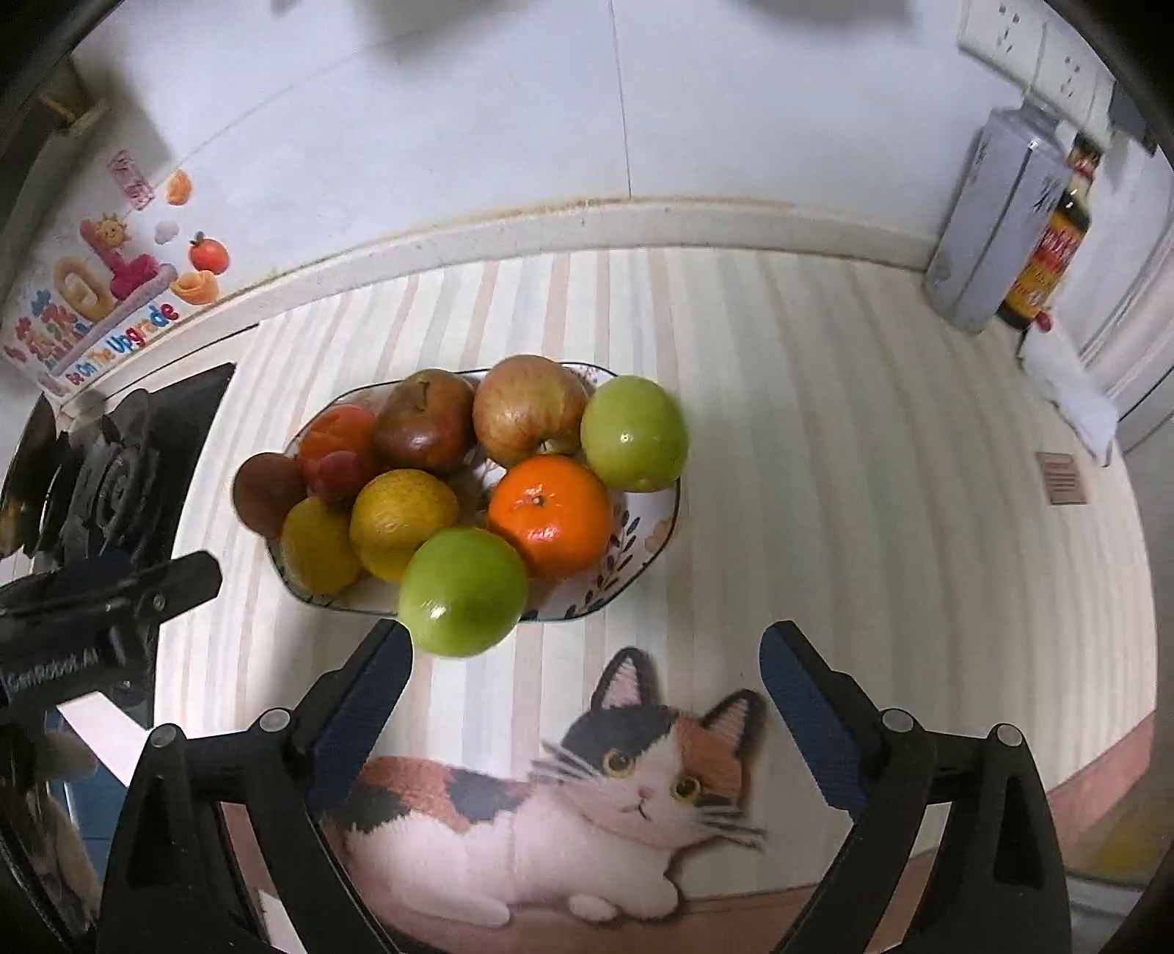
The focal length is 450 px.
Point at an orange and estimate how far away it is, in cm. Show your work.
Location: (551, 518)
Edges: (513, 467), (596, 564)
Span in the image = √((596 − 513)² + (564 − 467)²) = 128 px
True span ≈ 6.2 cm
Distance from the camera = focal length × true span / span in the image = 450 × 6.2 / 128 = 21.8 cm
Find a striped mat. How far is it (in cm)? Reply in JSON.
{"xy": [844, 456], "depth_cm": 25.9}
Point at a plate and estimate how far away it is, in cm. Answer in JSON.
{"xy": [646, 540], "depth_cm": 23.2}
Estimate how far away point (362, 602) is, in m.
0.24
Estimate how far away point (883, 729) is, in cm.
6.5
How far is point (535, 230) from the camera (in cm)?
34.1
